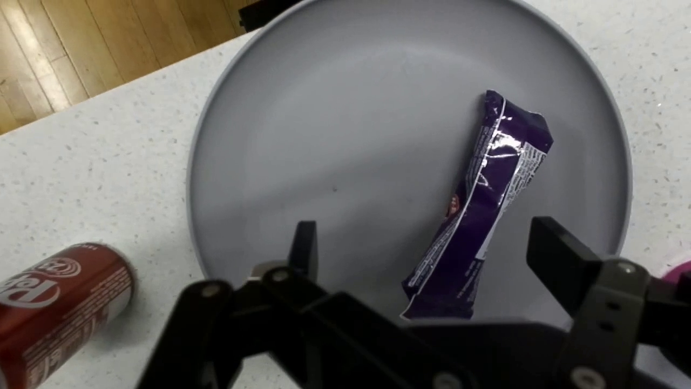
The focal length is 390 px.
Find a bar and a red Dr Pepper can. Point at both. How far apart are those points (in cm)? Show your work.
Bar: at (477, 210), depth ≈ 21.7 cm
Red Dr Pepper can: at (59, 307), depth ≈ 21.2 cm
Difference in the image plane ≈ 23.2 cm
Depth difference = 21.7 − 21.2 = 0.5 cm
Straight-line distance = √(difference in the image plane² + depth difference²) = √(23.2² + 0.5²) = 23.2 cm
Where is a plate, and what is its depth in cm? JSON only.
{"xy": [334, 108], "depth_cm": 24.0}
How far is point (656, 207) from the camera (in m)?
0.247
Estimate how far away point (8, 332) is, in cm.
18.5
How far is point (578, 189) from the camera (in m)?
0.240
